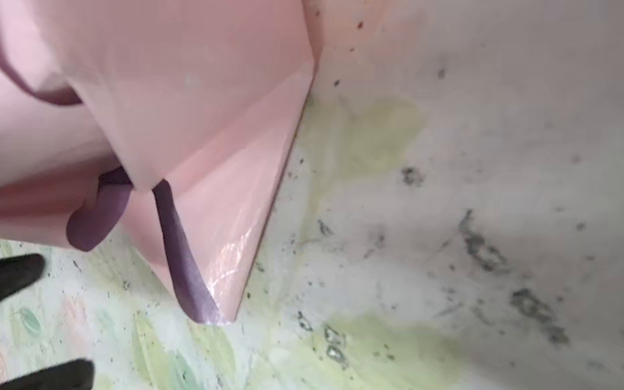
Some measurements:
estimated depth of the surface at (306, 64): 12 centimeters
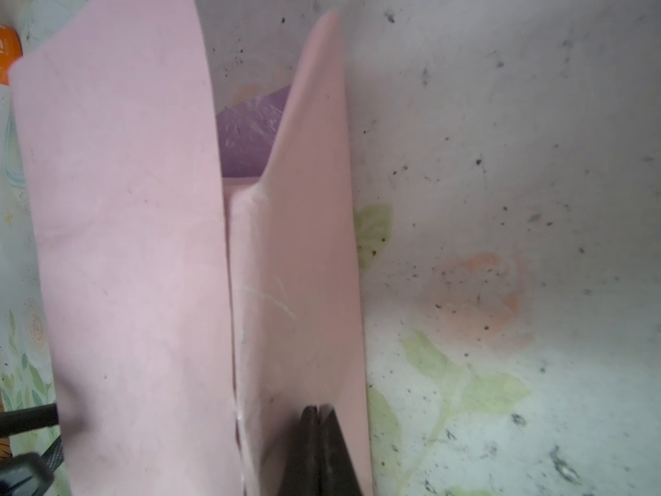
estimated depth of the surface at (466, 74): 12 centimeters
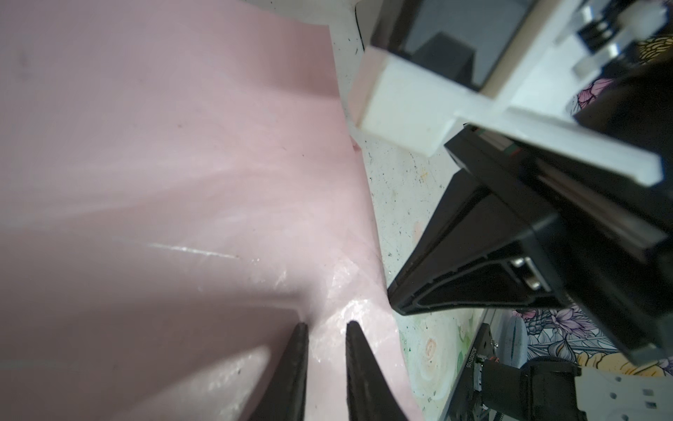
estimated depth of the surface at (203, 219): 7 centimeters
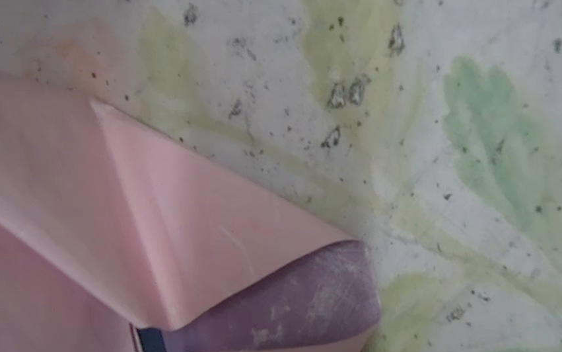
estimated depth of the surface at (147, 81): 15 centimeters
